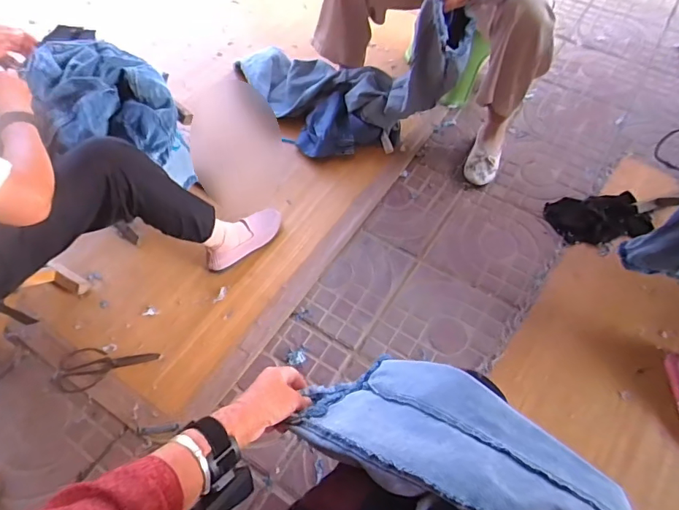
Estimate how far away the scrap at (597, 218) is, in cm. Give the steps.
Opposite edges: (548, 224), (649, 215)
True size ≈ 25.9 cm
Apparent size = sqrt((649 - 548)^2 + (224 - 215)^2) = 101 px
Focal length ≈ 470 px
Depth = focal length * true size / apparent size = 470 * 25.9 / 101 = 120.5 cm
